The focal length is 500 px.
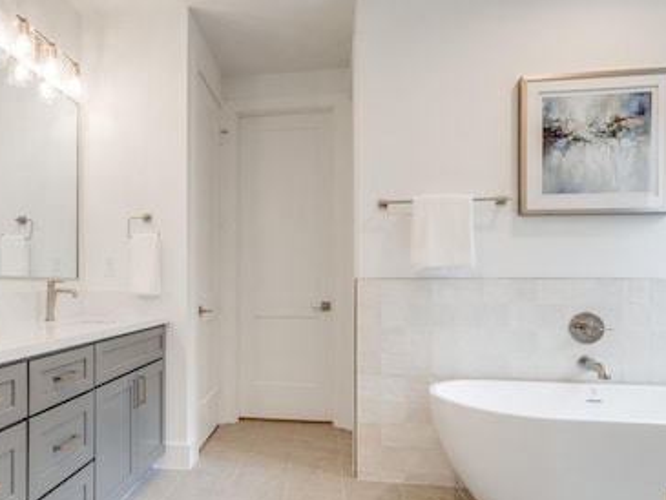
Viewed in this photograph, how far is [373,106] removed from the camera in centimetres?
274

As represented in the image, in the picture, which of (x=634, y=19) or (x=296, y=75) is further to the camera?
(x=296, y=75)

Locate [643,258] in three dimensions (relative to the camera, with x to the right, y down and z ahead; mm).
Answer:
(1441, 57, 2732)

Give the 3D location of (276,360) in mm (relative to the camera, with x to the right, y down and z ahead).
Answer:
(-443, 833, 3658)

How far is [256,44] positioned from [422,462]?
2652mm

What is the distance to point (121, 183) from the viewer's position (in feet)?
8.51

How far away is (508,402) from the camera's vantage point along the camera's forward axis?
252 centimetres

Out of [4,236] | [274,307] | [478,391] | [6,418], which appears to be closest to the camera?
[6,418]

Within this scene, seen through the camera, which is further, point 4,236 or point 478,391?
point 478,391

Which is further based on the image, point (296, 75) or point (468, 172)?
point (296, 75)

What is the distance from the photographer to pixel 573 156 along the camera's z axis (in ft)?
8.89

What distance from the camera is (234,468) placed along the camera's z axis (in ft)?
8.47

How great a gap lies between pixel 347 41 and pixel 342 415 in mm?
2493

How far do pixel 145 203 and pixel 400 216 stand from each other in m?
1.36

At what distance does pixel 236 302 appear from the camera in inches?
142

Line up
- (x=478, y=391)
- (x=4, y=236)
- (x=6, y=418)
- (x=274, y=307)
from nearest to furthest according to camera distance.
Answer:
(x=6, y=418), (x=4, y=236), (x=478, y=391), (x=274, y=307)

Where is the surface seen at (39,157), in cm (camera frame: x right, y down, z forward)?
(-140, -45, 218)

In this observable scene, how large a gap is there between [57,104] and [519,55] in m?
2.33

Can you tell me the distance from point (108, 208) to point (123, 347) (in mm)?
960

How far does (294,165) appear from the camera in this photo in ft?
12.2

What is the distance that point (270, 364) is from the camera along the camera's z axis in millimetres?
3655

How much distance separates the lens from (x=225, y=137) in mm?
3613

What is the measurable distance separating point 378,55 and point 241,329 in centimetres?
204
